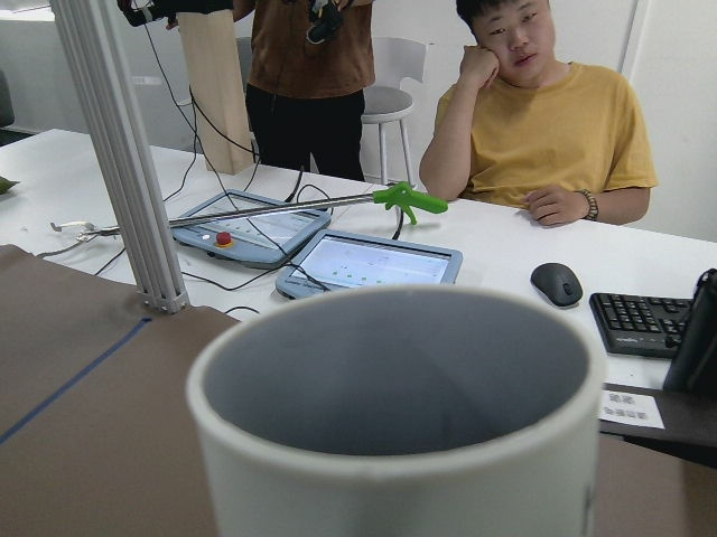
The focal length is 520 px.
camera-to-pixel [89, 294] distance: 0.77 m
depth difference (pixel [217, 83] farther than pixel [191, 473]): 0.76 m
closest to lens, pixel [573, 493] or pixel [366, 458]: Pixel [573, 493]
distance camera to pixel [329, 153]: 1.72 m
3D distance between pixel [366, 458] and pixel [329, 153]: 1.62 m
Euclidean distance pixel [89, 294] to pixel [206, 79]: 0.72 m
